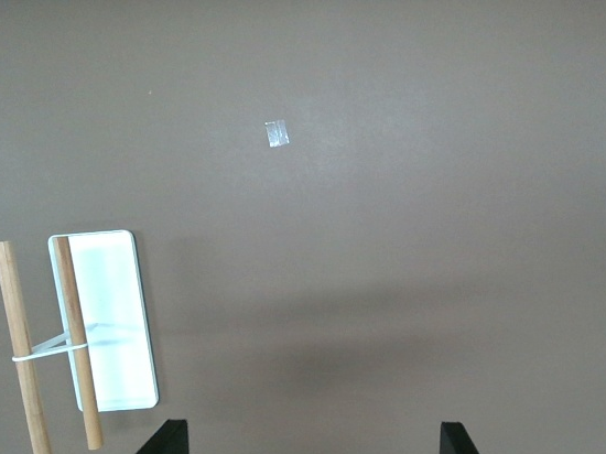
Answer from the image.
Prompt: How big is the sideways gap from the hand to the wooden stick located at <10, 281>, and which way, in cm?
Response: 31.7 centimetres left

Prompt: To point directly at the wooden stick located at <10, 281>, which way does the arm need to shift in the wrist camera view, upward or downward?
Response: up

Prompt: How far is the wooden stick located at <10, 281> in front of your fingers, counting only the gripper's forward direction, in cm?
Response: 25.4 centimetres

